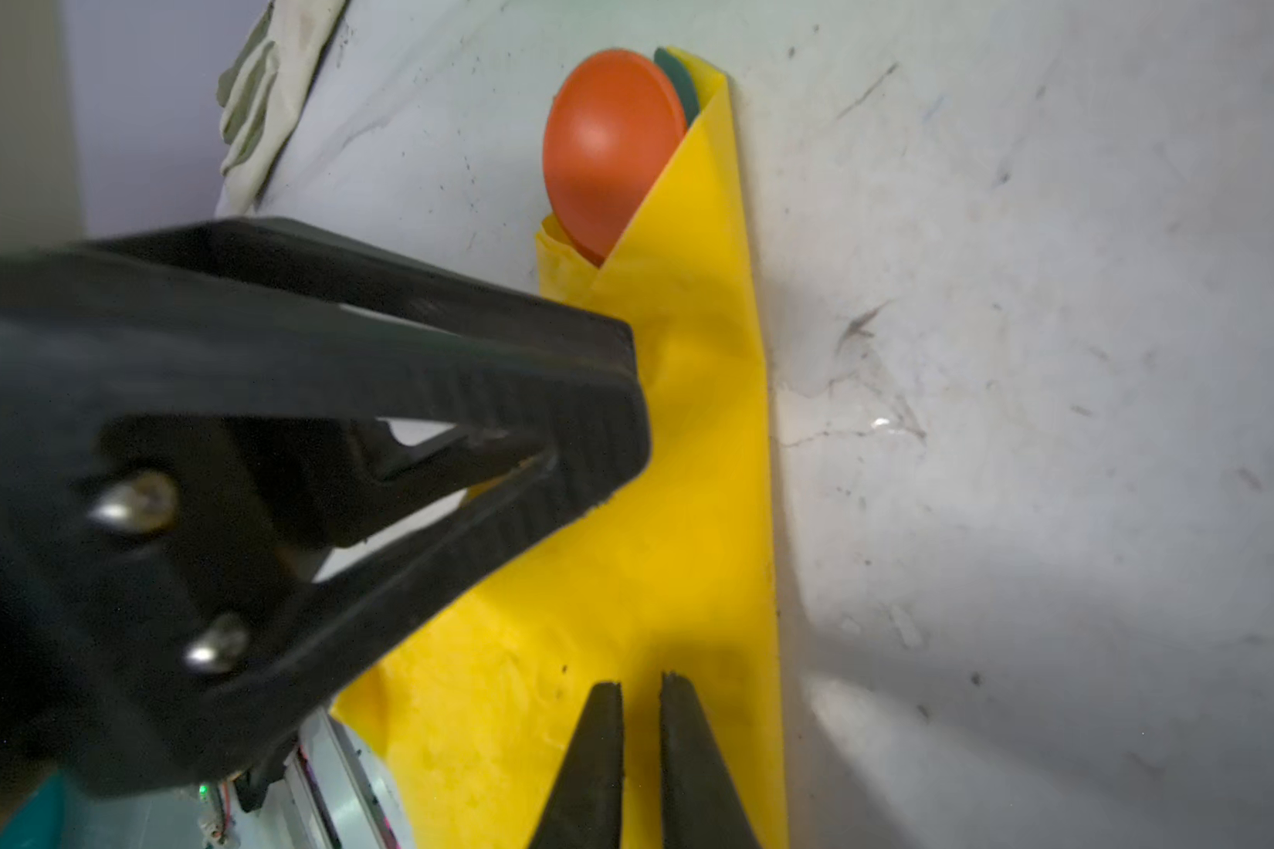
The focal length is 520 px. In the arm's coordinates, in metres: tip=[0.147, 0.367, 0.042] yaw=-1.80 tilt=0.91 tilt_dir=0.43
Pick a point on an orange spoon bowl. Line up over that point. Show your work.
Orange spoon bowl: at (610, 147)
Where the gripper would land: (702, 675)
Error right in the picture ≈ -0.004 m
Error up in the picture ≈ 0.108 m
Picture right, in the arm's axes = (cos(yaw), sin(yaw)) = (cos(-1.80), sin(-1.80)) = (-0.227, -0.974)
Picture up, in the arm's axes = (-sin(yaw), cos(yaw)) = (0.974, -0.227)
Move = error right × picture right + error up × picture up = -0.004 × (-0.227, -0.974) + 0.108 × (0.974, -0.227) = (0.106, -0.021) m
New position = tip + move = (0.147, 0.367) + (0.106, -0.021) = (0.253, 0.346) m
Length of the move = √(0.106² + (-0.021)²) = 0.108 m
Lined up before the move (within 0.02 m)? 0.108 ≥ 0.02, so no
